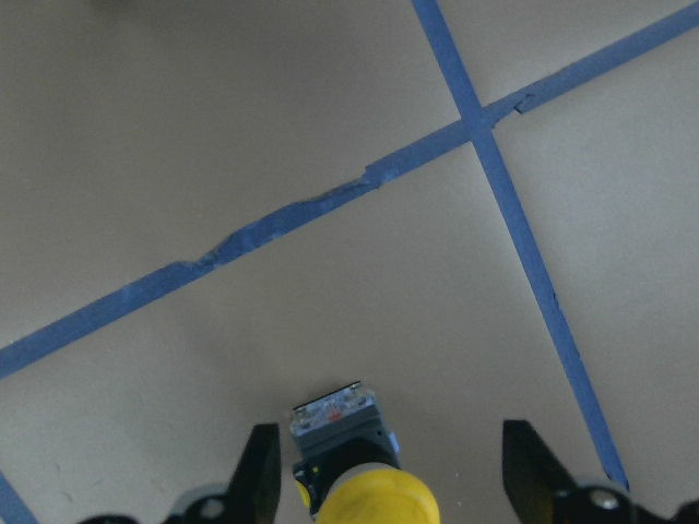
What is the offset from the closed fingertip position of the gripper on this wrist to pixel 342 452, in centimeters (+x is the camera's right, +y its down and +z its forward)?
(-1.5, 1.2, 2.8)

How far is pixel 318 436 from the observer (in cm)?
19.2

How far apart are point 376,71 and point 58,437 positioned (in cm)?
19.2

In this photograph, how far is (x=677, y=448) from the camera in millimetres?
260

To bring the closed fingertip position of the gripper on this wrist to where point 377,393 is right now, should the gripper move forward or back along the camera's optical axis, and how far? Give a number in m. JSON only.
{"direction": "forward", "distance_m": 0.062}

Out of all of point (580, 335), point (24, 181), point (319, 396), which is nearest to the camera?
point (24, 181)

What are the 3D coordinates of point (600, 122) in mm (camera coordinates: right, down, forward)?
(111, -63, 226)

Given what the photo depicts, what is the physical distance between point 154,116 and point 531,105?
0.15 metres

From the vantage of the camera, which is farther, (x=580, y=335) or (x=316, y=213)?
(x=580, y=335)

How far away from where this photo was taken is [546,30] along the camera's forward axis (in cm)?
21.6

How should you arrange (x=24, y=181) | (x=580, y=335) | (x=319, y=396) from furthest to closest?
(x=580, y=335)
(x=319, y=396)
(x=24, y=181)

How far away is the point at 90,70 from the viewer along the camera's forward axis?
183 mm

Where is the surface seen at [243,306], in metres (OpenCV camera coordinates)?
(-0.044, 0.017, 0.206)

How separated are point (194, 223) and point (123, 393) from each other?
74mm

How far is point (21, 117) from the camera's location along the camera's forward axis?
18.1 centimetres

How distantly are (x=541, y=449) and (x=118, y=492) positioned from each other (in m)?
0.17

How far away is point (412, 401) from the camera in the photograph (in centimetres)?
22.6

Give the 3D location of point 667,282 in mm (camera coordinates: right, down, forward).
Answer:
(153, 9, 245)

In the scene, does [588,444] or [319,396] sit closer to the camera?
[319,396]

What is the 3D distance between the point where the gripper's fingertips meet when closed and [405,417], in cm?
6.8

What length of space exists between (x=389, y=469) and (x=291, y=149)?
12.4 centimetres

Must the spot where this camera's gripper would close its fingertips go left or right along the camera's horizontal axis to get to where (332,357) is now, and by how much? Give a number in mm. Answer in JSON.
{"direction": "left", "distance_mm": 20}

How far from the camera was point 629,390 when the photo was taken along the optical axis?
9.79 inches

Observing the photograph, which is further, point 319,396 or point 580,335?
point 580,335

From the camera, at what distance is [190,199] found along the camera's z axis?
0.20 m

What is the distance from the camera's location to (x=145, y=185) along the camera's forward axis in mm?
193

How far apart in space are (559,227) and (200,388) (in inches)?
6.74
